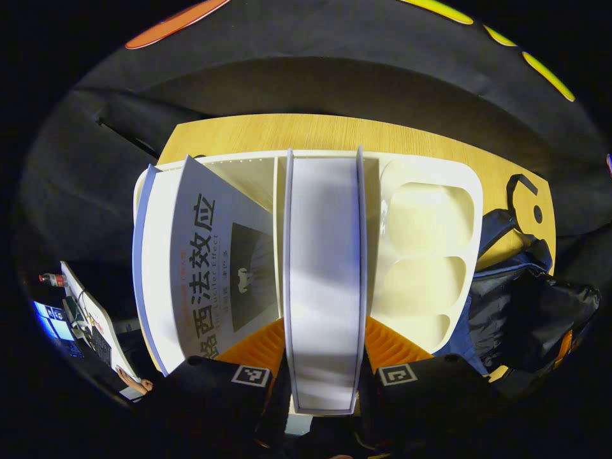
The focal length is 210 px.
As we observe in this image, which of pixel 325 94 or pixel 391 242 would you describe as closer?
pixel 391 242

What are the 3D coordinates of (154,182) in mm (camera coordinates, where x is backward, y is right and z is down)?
(-84, -83, -29)

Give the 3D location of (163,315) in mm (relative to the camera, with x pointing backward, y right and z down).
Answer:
(-74, -73, 48)

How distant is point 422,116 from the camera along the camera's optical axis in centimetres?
26.4

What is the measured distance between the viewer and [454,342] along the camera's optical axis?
234 mm

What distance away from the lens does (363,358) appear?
84mm

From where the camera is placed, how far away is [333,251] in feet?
0.310

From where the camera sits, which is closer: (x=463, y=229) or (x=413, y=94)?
(x=463, y=229)

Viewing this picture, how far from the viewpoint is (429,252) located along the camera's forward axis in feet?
0.451

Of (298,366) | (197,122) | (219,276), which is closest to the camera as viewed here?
(298,366)

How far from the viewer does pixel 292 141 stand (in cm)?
32.3

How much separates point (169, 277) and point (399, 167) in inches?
6.15

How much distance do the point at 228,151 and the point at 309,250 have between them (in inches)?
12.78

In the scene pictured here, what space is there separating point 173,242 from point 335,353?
10.1 centimetres

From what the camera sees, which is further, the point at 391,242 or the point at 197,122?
the point at 197,122

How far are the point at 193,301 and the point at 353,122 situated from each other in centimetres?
38.6

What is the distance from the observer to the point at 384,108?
27.4 cm

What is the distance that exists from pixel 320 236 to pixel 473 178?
143 millimetres

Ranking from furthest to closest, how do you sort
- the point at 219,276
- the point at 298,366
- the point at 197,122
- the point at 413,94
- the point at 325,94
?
1. the point at 197,122
2. the point at 325,94
3. the point at 413,94
4. the point at 219,276
5. the point at 298,366

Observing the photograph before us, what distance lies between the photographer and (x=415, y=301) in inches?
5.75

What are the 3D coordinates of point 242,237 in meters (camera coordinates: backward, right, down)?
(-0.154, -0.050, 0.007)

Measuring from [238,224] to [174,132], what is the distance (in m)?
0.425

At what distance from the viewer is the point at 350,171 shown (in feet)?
0.329
